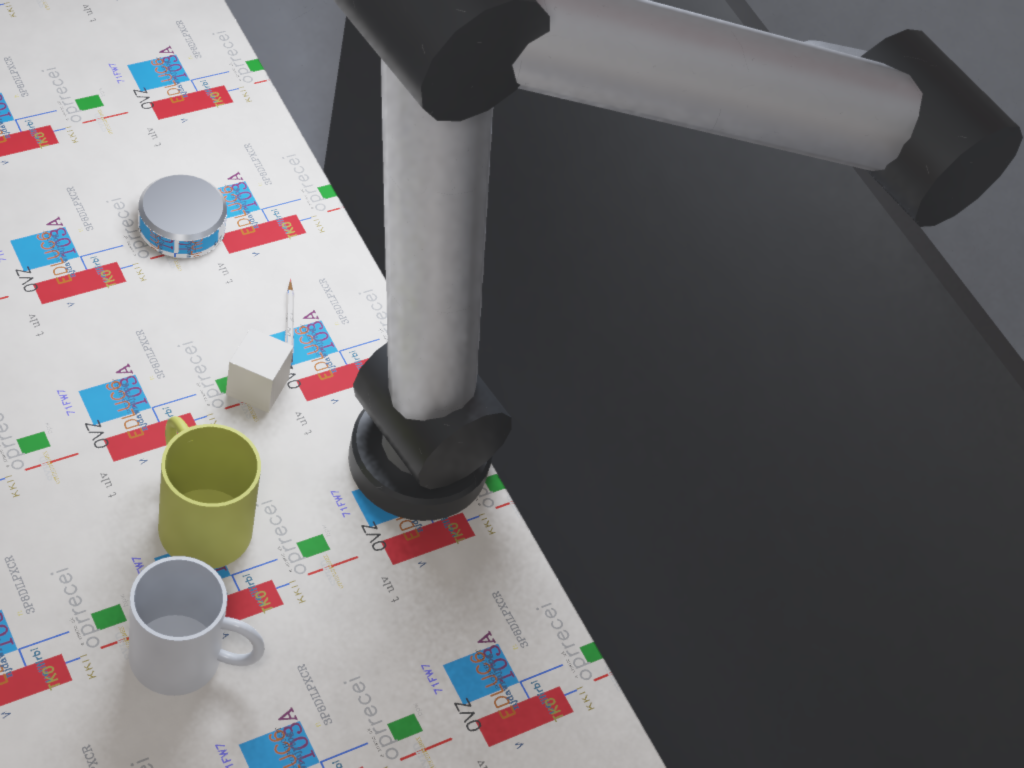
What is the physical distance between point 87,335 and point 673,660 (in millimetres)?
894

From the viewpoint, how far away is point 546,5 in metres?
1.139

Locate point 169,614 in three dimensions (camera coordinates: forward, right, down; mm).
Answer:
(1517, -290, 195)

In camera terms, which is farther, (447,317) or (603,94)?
(447,317)

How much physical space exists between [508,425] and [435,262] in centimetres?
28.6

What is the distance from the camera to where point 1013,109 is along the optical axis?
3.320m

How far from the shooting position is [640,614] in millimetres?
2262

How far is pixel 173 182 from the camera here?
1756mm

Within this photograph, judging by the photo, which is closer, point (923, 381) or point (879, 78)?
point (879, 78)

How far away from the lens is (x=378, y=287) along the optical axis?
1.771 meters

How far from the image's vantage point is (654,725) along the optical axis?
2.319 m

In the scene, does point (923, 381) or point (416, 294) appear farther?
point (923, 381)

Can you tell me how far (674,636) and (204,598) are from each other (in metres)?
0.854

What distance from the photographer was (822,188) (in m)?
1.662

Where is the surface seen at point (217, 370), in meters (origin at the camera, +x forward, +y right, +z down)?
(1.678, -0.276, -0.013)

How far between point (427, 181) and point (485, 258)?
1128 millimetres

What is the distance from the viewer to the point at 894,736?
1821mm
